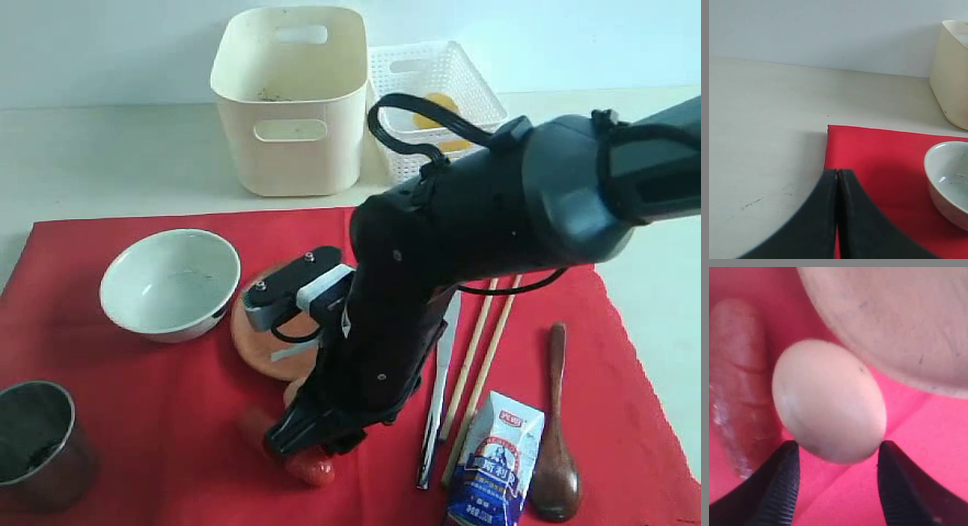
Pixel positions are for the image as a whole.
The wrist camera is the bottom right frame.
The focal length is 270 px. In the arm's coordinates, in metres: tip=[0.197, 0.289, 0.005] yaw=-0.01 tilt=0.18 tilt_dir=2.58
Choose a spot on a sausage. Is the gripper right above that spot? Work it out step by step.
Sausage: at (733, 397)
Going straight down, the gripper lands at: (841, 460)
Offset right in the image ≈ -0.049 m
Offset up in the image ≈ 0.027 m
Image right, in the arm's axes = (cos(yaw), sin(yaw)) = (cos(-0.01), sin(-0.01)) = (1.000, -0.010)
Image up, in the arm's axes = (-sin(yaw), cos(yaw)) = (0.010, 1.000)
Move = offset right · image right + offset up · image up = -0.049 · (1.000, -0.010) + 0.027 · (0.010, 1.000) = (-0.049, 0.027) m
Target = tip + move = (0.197, 0.289) + (-0.049, 0.027) = (0.148, 0.316) m
Distance to move = √((-0.049)² + 0.027²) = 0.056 m
Lined up (within 0.02 m)? 0.056 ≥ 0.02, so no
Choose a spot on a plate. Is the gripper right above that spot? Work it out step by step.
Plate: at (919, 327)
Going straight down, the gripper lands at: (841, 460)
Offset right in the image ≈ 0.030 m
Offset up in the image ≈ 0.059 m
Image right, in the arm's axes = (cos(yaw), sin(yaw)) = (cos(-0.01), sin(-0.01)) = (1.000, -0.010)
Image up, in the arm's axes = (-sin(yaw), cos(yaw)) = (0.010, 1.000)
Move = offset right · image right + offset up · image up = 0.030 · (1.000, -0.010) + 0.059 · (0.010, 1.000) = (0.031, 0.059) m
Target = tip + move = (0.197, 0.289) + (0.031, 0.059) = (0.228, 0.348) m
Distance to move = √(0.031² + 0.059²) = 0.067 m
Lined up (within 0.02 m)? 0.067 ≥ 0.02, so no
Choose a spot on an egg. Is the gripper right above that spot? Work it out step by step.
Egg: at (828, 402)
Going straight down, the gripper lands at: (841, 460)
Offset right in the image ≈ -0.004 m
Offset up in the image ≈ 0.032 m
Image right, in the arm's axes = (cos(yaw), sin(yaw)) = (cos(-0.01), sin(-0.01)) = (1.000, -0.010)
Image up, in the arm's axes = (-sin(yaw), cos(yaw)) = (0.010, 1.000)
Move = offset right · image right + offset up · image up = -0.004 · (1.000, -0.010) + 0.032 · (0.010, 1.000) = (-0.004, 0.032) m
Target = tip + move = (0.197, 0.289) + (-0.004, 0.032) = (0.193, 0.321) m
Distance to move = √((-0.004)² + 0.032²) = 0.032 m
Lined up (within 0.02 m)? 0.032 ≥ 0.02, so no
